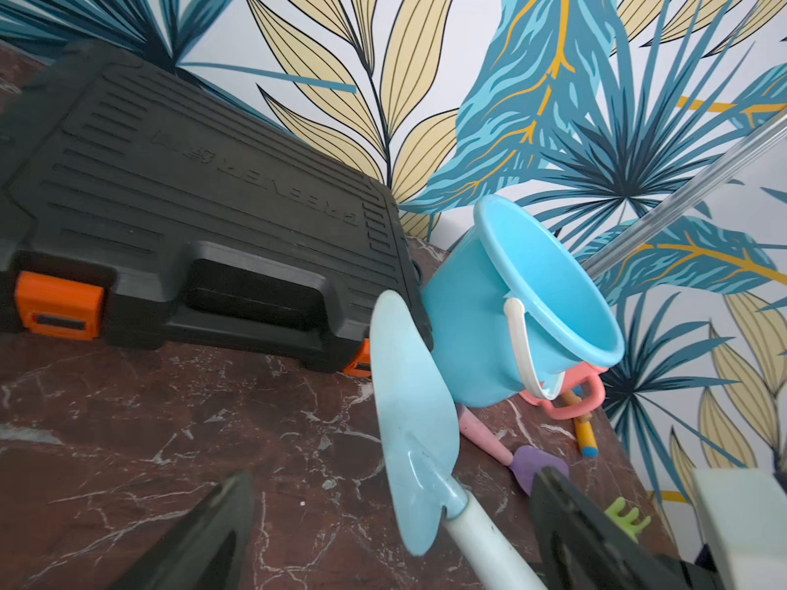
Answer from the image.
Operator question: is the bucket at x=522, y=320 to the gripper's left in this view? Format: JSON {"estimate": false}
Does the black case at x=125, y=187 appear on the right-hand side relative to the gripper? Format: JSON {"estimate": false}
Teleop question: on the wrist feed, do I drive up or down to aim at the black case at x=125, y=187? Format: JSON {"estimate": "up"}
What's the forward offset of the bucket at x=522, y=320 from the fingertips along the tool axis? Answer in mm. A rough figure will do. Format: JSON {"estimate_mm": 181}
